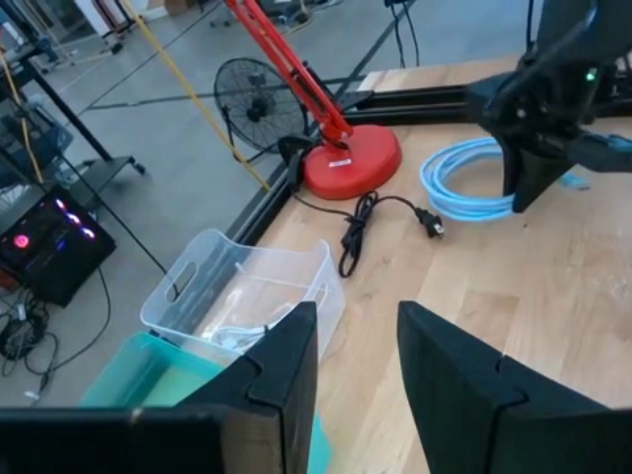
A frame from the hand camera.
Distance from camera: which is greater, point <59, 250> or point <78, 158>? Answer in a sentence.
When point <59, 250> and point <78, 158> are compared by camera distance, the farther is point <78, 158>.
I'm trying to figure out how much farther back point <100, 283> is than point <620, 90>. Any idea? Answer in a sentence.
Relative to point <620, 90>, point <100, 283> is further back by 197 centimetres.
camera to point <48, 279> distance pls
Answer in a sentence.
The distance between the lens and point <48, 279> is 242 centimetres.
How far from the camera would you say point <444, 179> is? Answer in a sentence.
The photo places point <444, 179> at a depth of 55 centimetres.
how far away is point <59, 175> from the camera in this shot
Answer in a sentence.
Point <59, 175> appears at a camera distance of 332 centimetres.
